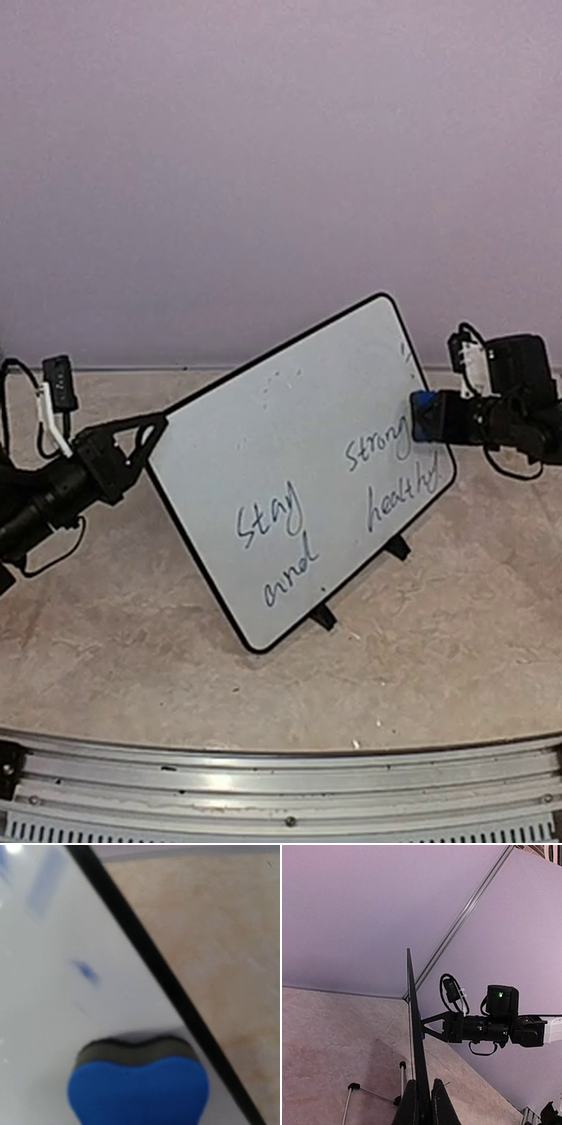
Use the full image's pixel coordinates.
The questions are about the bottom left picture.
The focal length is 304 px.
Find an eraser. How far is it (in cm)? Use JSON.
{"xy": [138, 1085], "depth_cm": 7.8}
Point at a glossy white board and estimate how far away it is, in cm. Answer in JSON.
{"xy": [37, 988], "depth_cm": 8.7}
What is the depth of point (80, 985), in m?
0.088
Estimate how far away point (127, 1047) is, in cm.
8.9
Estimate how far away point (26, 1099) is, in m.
0.097
